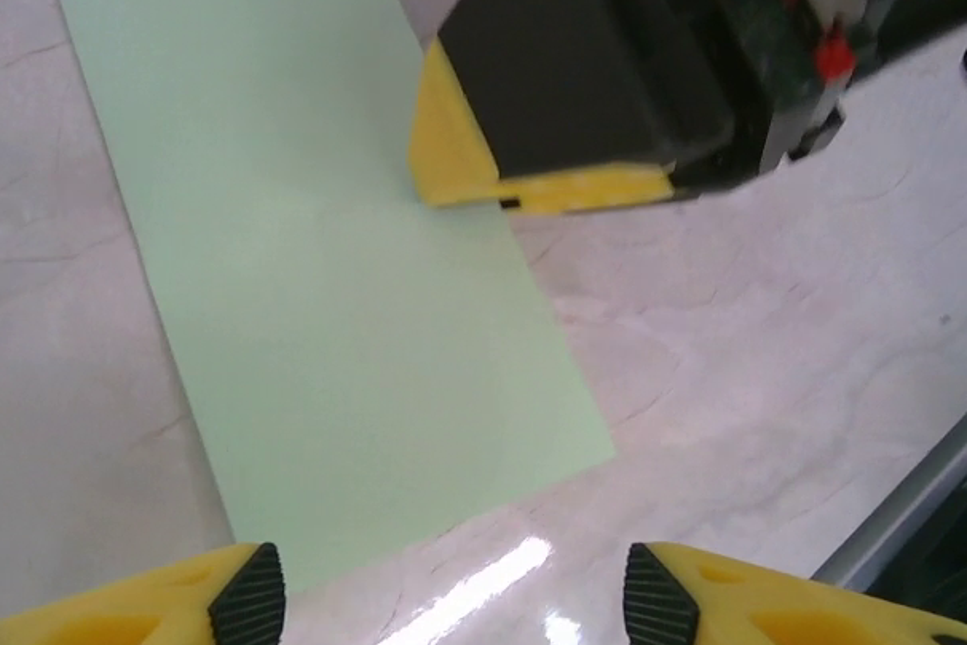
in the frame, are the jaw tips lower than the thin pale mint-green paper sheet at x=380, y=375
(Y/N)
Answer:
Y.
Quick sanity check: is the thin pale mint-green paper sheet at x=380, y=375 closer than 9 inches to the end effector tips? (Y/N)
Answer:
Y.
